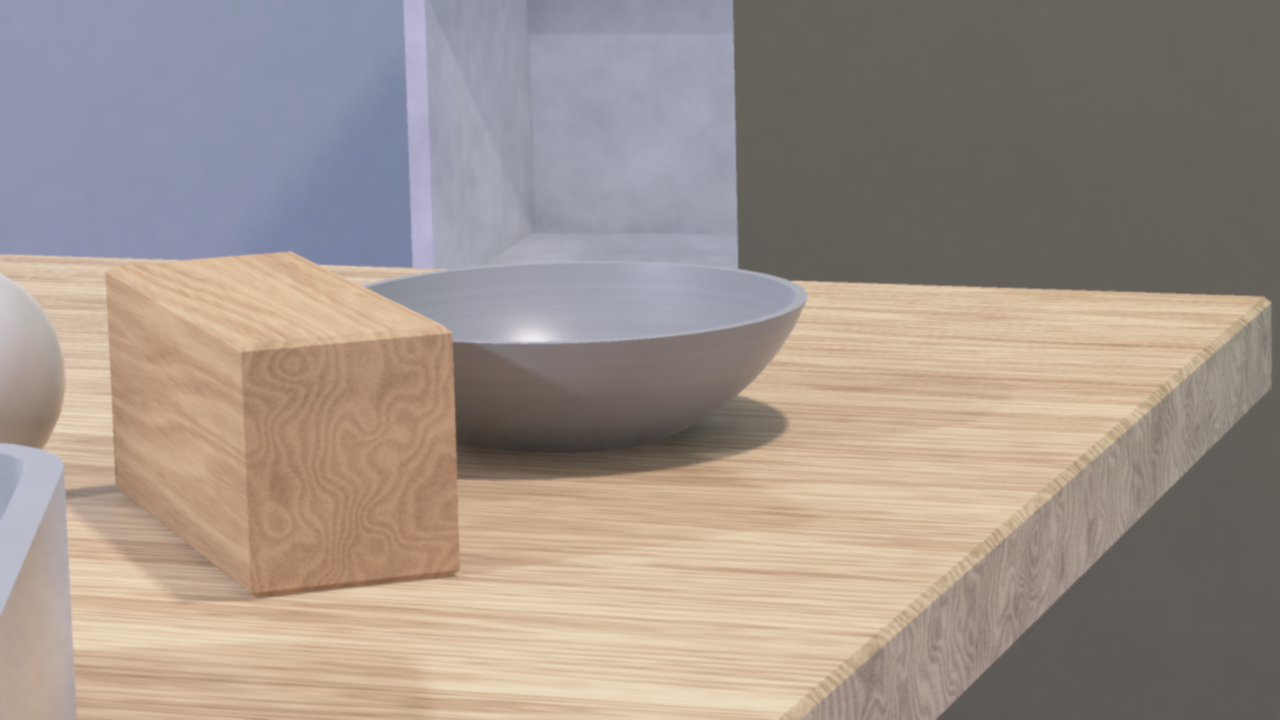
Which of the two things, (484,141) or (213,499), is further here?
(484,141)

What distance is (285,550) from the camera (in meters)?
0.855

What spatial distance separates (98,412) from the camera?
1063 mm

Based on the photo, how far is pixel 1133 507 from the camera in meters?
1.028

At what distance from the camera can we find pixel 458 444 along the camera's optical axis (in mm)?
1010

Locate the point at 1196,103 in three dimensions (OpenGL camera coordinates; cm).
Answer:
(27.5, 12.7, -198.0)

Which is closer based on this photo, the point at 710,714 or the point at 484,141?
the point at 710,714

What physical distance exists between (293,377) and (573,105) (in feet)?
6.534

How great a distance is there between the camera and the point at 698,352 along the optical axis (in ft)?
3.187

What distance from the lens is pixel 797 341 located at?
1141 mm

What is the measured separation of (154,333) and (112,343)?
1.67 inches

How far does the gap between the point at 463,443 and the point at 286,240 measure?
8.603 ft

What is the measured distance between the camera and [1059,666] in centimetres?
205.6

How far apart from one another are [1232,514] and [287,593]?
1212 mm

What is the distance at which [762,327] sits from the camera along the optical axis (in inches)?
38.73

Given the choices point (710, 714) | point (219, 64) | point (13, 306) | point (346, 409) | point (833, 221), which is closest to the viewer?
point (710, 714)

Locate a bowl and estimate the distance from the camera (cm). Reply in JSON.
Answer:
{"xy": [602, 373], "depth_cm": 96.5}

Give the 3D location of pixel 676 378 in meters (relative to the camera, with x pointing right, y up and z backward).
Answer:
(0.009, -0.004, -0.974)
